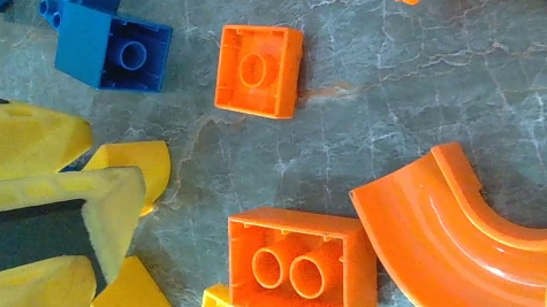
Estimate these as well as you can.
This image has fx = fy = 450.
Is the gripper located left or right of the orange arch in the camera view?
left
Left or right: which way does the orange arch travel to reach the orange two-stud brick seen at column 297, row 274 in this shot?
left
